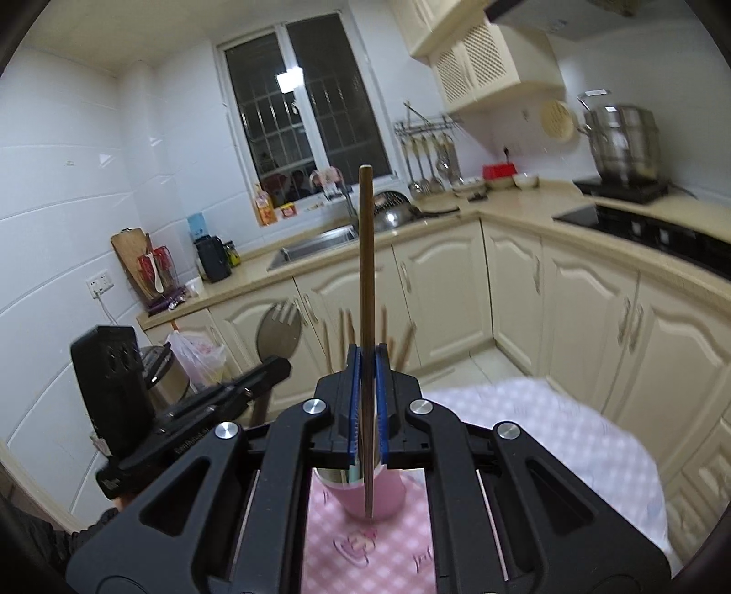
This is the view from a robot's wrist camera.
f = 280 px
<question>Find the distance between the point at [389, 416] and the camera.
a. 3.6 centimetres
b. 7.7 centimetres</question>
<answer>b.</answer>
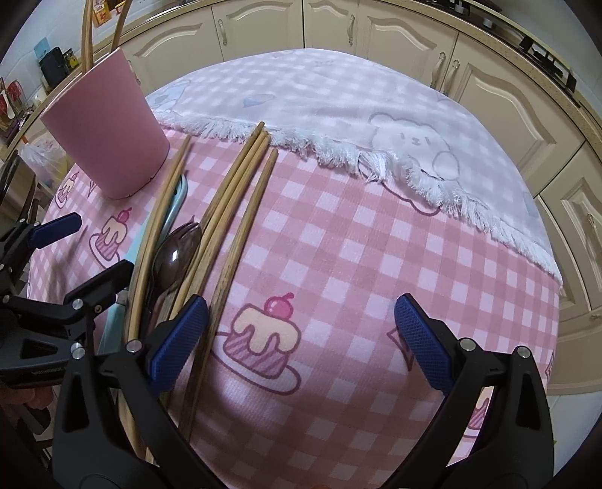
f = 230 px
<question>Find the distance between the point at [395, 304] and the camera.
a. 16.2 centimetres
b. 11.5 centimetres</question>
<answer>b.</answer>
